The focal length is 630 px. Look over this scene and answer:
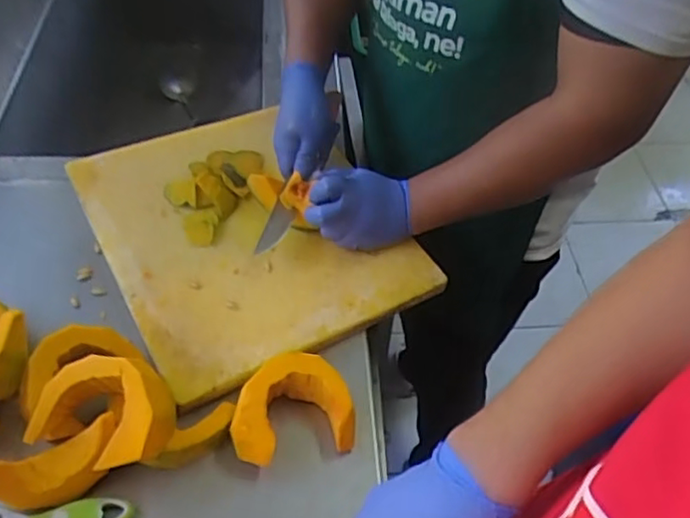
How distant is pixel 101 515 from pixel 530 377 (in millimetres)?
402

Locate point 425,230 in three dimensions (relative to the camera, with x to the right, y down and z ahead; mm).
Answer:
(100, -35, 774)

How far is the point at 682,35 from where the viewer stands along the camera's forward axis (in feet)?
1.906

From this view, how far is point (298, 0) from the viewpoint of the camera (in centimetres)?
101.7

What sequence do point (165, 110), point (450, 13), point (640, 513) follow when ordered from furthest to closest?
1. point (165, 110)
2. point (450, 13)
3. point (640, 513)

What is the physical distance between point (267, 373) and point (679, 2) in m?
0.513

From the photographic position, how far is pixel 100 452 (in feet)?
1.848

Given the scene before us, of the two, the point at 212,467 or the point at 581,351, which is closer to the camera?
the point at 581,351

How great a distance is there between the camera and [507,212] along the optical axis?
0.763m

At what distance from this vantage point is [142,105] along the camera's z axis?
1.542m

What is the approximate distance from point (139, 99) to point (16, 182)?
76.9cm

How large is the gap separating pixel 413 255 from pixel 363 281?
7.8cm

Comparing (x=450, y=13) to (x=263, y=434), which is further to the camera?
(x=450, y=13)

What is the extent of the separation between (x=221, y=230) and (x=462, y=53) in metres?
0.355

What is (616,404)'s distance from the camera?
40.1 centimetres

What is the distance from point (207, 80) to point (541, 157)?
1197mm

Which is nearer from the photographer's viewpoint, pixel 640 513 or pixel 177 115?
pixel 640 513

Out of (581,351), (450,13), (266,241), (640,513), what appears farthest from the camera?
(266,241)

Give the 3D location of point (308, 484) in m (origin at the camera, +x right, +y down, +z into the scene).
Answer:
(-0.036, 0.220, 0.616)

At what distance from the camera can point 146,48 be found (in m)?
1.553

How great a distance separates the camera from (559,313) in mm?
1844

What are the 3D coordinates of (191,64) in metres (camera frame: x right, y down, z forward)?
(-0.397, -0.504, 1.642)

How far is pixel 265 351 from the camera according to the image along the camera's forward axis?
26.47 inches
